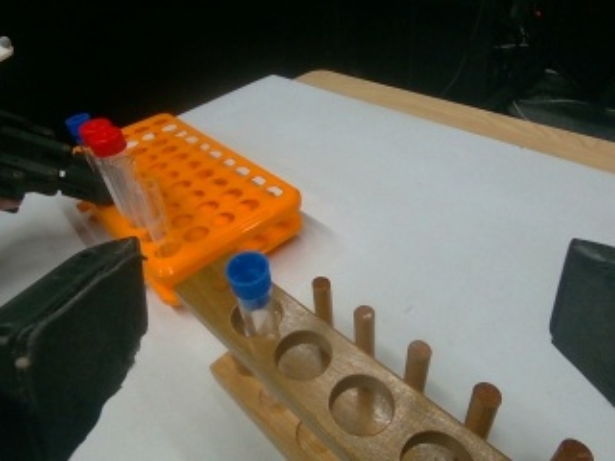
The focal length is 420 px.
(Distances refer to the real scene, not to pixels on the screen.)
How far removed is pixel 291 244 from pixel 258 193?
0.169 feet

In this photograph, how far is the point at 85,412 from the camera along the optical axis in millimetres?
66

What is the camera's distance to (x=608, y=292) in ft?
0.237

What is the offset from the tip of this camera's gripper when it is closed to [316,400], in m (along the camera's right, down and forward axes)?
(-0.005, 0.055, 0.037)

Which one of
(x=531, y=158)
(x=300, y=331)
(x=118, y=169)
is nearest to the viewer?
(x=300, y=331)

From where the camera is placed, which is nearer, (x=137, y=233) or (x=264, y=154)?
(x=137, y=233)

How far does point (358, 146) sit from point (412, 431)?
0.356m

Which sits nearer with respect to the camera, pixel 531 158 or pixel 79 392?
pixel 79 392

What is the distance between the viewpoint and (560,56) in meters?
1.769

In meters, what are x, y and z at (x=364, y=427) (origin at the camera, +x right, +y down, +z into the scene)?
(0.020, 0.069, 0.146)

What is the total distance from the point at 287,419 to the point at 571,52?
6.489 ft

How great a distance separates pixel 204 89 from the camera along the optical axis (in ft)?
4.011

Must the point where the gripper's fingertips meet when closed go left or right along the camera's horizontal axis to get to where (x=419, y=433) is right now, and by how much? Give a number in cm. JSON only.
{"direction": "right", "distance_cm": 2.9}

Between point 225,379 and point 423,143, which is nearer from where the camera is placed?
point 225,379

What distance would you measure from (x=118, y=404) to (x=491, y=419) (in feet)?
0.685

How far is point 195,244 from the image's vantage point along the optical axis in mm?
285

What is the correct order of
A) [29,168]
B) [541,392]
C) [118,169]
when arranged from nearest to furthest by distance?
[541,392] < [118,169] < [29,168]

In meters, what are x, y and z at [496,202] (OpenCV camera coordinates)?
(0.162, -0.024, 0.357)

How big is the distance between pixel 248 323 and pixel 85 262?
0.334 feet

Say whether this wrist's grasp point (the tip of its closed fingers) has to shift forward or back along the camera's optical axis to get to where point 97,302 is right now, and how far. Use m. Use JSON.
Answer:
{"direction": "back", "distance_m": 0.044}

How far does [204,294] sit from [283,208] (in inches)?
5.06

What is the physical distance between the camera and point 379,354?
258 mm

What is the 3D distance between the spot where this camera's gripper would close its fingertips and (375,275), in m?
0.202

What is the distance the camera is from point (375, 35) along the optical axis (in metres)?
1.548

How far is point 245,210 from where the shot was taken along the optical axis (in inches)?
12.49

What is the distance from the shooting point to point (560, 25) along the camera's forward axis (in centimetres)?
176.2

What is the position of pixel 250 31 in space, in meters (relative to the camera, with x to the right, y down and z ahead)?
(-0.179, -0.628, 1.311)
